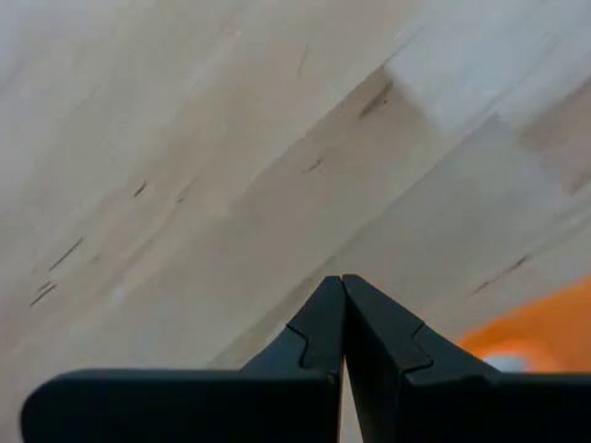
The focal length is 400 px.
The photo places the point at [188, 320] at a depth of 167 millimetres.
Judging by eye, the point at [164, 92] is 165 millimetres from the camera.
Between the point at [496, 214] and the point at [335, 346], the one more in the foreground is the point at [335, 346].
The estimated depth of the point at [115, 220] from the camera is 169 millimetres.
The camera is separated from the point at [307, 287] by 161 millimetres.
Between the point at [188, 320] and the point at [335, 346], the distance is 115 millimetres.
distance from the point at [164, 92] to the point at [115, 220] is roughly 57 millimetres
